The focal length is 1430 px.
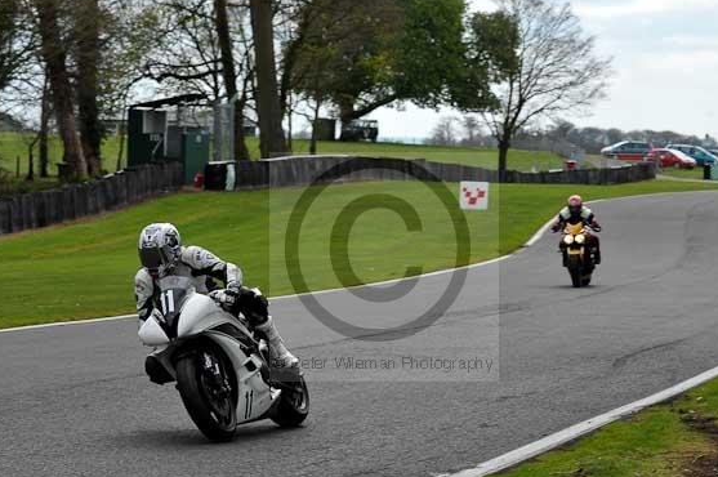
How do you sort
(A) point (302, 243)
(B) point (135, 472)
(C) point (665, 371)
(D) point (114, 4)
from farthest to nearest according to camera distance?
1. (D) point (114, 4)
2. (A) point (302, 243)
3. (C) point (665, 371)
4. (B) point (135, 472)

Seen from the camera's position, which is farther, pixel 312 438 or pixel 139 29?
pixel 139 29

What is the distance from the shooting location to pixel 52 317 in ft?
62.8

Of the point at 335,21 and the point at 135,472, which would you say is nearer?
the point at 135,472

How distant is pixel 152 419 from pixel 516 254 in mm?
21924

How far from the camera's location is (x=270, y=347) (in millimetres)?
10554

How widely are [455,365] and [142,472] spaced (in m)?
5.68

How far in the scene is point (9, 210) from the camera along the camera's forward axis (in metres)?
37.8

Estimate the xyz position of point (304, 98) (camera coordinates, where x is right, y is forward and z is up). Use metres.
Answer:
(-2.65, 70.39, 6.86)

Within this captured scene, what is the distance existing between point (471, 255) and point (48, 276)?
971cm

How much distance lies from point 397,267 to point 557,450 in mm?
18960

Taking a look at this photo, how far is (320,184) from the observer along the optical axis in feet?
166

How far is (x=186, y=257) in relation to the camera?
32.7ft

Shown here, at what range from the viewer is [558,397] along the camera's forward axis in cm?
1206

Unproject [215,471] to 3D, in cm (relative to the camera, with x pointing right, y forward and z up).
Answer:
(-89, 892, -145)

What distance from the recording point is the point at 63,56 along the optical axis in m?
45.6

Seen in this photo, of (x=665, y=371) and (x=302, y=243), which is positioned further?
(x=302, y=243)

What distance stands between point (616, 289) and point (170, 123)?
29.0 meters

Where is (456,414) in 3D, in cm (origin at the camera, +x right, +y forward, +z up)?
(77, 1124, -139)

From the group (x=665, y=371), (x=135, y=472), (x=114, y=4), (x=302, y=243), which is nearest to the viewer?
(x=135, y=472)

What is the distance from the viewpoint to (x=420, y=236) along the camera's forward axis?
37829 millimetres

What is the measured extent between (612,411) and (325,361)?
151 inches

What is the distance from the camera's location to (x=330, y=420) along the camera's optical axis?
10902 millimetres
